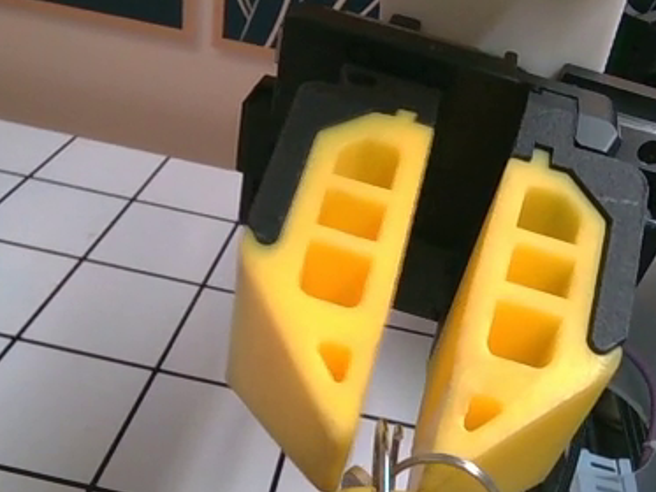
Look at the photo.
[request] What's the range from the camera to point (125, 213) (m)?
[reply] 0.631 m
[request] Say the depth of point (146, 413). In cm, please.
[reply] 44.6 cm
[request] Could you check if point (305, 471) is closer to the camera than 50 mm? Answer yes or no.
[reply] no
